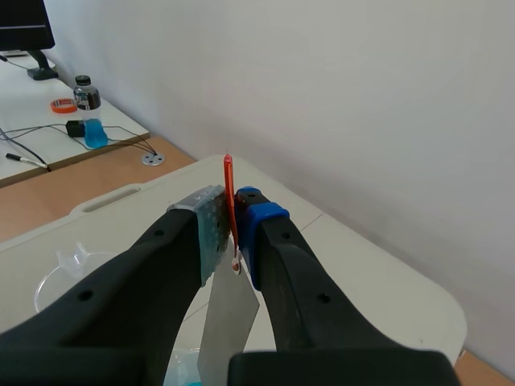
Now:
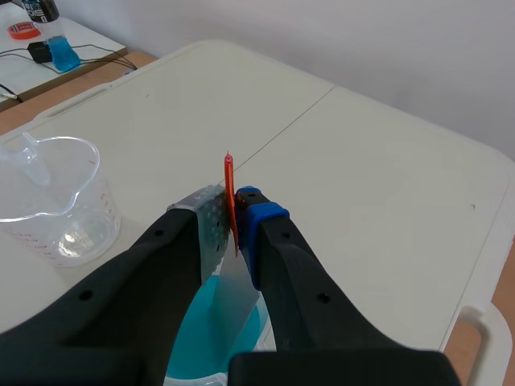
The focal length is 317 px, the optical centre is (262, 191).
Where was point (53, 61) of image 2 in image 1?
[85, 138]
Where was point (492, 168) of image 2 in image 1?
[442, 305]
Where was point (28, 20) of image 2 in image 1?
[70, 98]
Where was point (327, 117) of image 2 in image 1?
[313, 241]
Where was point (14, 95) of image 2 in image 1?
[45, 164]
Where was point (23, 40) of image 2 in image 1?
[62, 114]
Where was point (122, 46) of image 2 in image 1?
[146, 130]
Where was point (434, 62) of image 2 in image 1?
[405, 200]
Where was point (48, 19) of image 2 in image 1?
[91, 108]
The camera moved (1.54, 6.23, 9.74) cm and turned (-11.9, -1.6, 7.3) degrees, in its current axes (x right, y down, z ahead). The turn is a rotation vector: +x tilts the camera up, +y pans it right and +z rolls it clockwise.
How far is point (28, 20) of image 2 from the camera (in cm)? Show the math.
In image 1: (70, 98)
Lens distortion: small
With the camera's turn undone = (70, 98) rotated by (11.9, 1.6, -7.3) degrees = (52, 51)
Disparity in y = 51 − 20 = 31 px
Pixels from centre = 51 − 191 = -140 px
Depth = (focal length × move down − pixels from centre × move ahead) / disparity = (317 × 6.23 − (-140) × 9.74) / 31 = (1974.91 − (-1363.6)) / 31 = 3338.51 / 31 = 107.7 cm
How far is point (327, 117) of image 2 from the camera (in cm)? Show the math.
In image 1: (313, 241)
Lens distortion: small
With the camera's turn undone = (313, 241) rotated by (11.9, 1.6, -7.3) degrees = (323, 168)
Disparity in y = 168 − 117 = 51 px
Pixels from centre = 168 − 191 = -23 px
Depth = (focal length × move down − pixels from centre × move ahead) / disparity = (317 × 6.23 − (-23) × 9.74) / 51 = (1974.91 − (-224.02)) / 51 = 2198.93 / 51 = 43.1 cm
